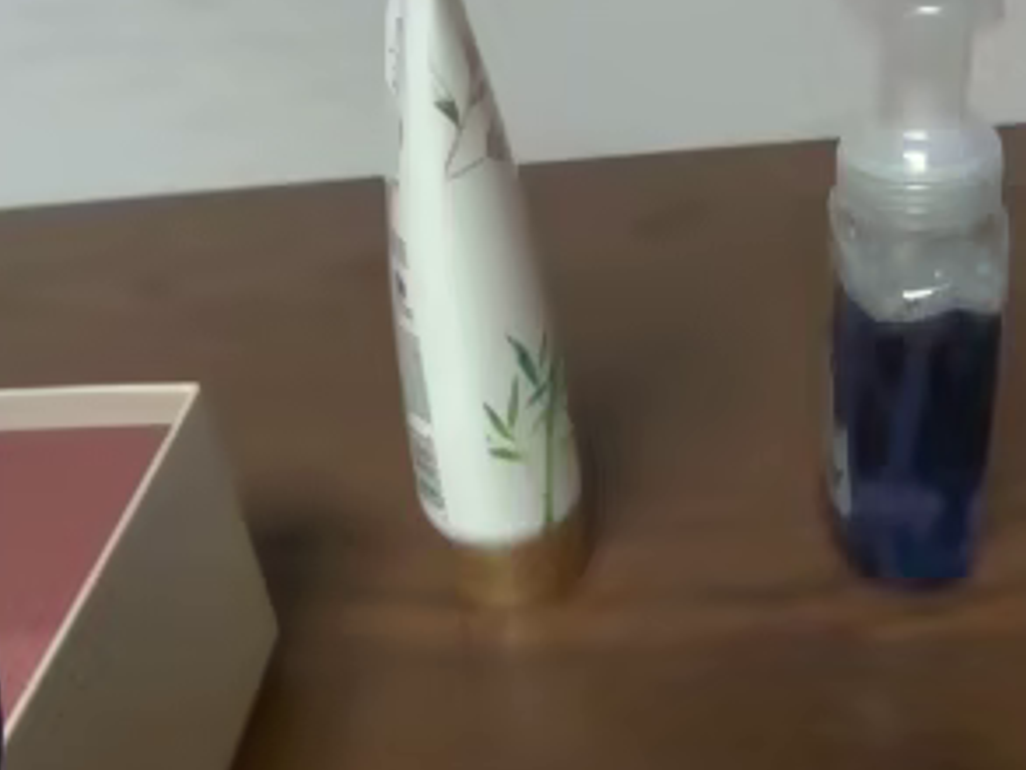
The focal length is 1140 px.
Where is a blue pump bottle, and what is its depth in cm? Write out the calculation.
Position in the image: (905, 295)
Endpoints: (839, 273), (1008, 269)
Size in pixels = √((1008 − 839)² + (273 − 269)²) = 169 px
Physical size ≈ 4.1 cm
Distance = focal length × physical size ÷ size in pixels = 1140 × 4.1 ÷ 169 = 27.7 cm
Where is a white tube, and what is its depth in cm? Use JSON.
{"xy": [467, 257], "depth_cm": 28.8}
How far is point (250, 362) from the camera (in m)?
0.48
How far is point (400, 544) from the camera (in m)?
0.37
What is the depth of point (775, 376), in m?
0.43
